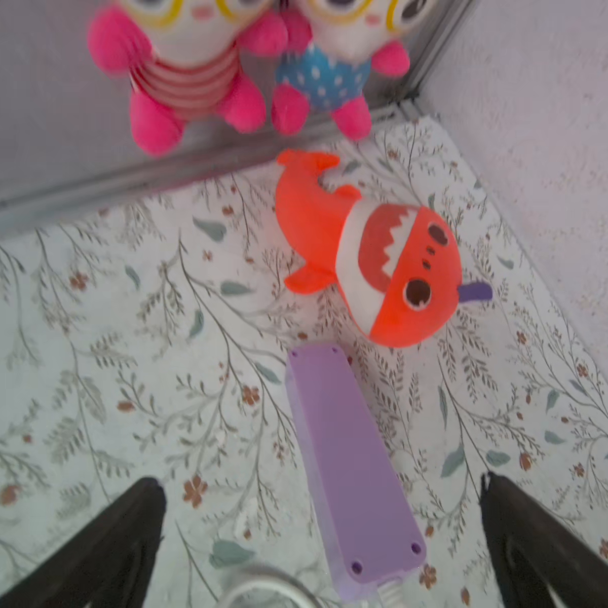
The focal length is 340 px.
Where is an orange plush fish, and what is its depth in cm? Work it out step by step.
Position in the image: (379, 248)
Edge pixels: (276, 198), (456, 309)
Apparent span = sqrt((456 - 276)^2 + (309 - 198)^2) = 211 px
Physical span: about 17.3 cm
Distance from the camera = focal length * physical span / apparent span = 340 * 17.3 / 211 = 27.9 cm
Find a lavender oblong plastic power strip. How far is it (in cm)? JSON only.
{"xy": [366, 520], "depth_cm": 19.5}
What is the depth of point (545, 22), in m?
0.34
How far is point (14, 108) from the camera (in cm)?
26.8
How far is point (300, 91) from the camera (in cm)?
30.4
